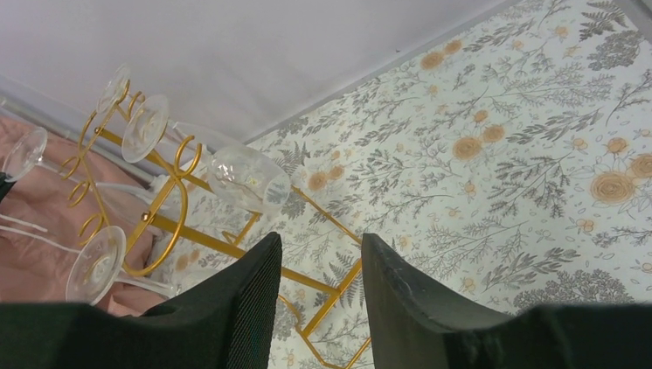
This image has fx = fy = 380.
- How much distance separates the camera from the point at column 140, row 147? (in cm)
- 33.2 cm
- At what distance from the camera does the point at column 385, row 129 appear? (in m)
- 0.650 m
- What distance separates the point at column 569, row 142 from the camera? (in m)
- 0.471 m
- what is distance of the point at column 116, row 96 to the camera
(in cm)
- 44.6 cm
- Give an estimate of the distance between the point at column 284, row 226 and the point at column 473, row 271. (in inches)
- 13.2 in
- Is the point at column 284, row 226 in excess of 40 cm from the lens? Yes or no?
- yes
